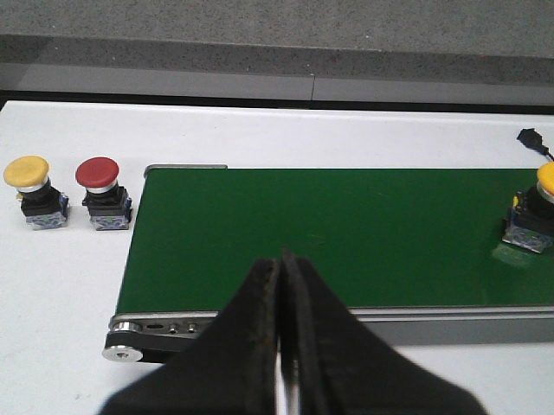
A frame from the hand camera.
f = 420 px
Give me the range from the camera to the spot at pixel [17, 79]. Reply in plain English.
Estimated at 0.564 m.
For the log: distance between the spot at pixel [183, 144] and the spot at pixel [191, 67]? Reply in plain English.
They're about 0.102 m apart.
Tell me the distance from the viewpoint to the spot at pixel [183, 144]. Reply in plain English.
Maybe 0.537 m.
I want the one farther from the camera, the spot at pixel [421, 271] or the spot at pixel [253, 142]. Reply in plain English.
The spot at pixel [253, 142], I'd say.
